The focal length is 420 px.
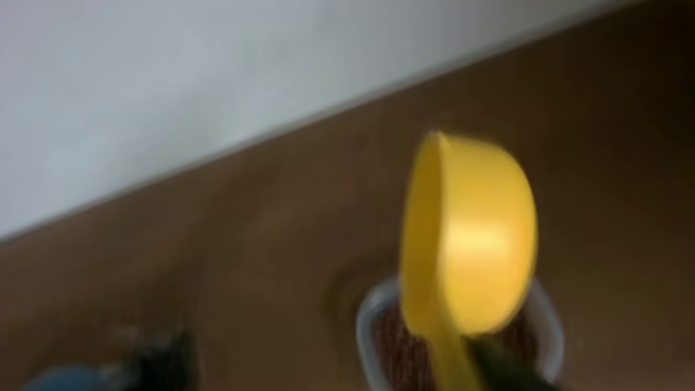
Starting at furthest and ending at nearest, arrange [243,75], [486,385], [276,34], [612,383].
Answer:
1. [243,75]
2. [276,34]
3. [612,383]
4. [486,385]

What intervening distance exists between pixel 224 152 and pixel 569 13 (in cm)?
50.9

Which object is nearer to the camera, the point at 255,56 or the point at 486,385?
the point at 486,385

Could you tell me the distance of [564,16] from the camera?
57.2 centimetres

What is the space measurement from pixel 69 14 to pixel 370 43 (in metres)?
0.32

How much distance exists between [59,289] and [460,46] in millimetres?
630

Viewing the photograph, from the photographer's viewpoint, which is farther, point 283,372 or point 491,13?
point 491,13

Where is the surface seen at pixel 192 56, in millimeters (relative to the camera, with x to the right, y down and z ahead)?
(-174, -156, 465)

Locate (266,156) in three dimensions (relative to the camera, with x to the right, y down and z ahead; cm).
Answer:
(-11.2, -5.4, 58.3)

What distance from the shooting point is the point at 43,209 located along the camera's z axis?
1.965 feet

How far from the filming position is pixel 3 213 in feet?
1.92

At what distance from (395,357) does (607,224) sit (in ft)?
0.86

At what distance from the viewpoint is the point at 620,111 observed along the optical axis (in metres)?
0.50

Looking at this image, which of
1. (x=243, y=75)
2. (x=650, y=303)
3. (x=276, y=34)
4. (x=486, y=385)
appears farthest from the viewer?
(x=243, y=75)

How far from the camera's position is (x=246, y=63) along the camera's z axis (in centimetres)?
49.4

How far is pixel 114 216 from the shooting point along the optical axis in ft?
1.94

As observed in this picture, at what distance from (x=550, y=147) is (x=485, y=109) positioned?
92 mm

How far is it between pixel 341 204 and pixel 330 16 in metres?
0.22

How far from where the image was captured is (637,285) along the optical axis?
0.41 meters

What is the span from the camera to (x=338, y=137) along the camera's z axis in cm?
57.3

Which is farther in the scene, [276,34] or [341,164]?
[341,164]

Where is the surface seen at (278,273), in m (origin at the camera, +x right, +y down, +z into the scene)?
(-0.081, 0.092, 0.494)

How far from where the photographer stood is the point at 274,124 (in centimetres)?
59.1
